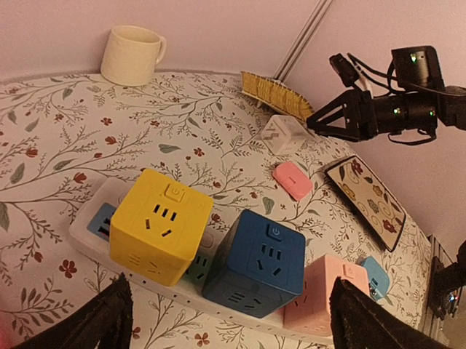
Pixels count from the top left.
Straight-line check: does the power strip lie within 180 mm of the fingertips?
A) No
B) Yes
B
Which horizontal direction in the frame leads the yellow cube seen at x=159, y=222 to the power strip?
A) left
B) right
A
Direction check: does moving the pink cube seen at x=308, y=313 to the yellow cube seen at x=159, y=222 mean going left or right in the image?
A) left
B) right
A
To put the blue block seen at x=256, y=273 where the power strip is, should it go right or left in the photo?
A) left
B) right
A
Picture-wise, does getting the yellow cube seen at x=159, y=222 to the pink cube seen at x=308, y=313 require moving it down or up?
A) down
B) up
A
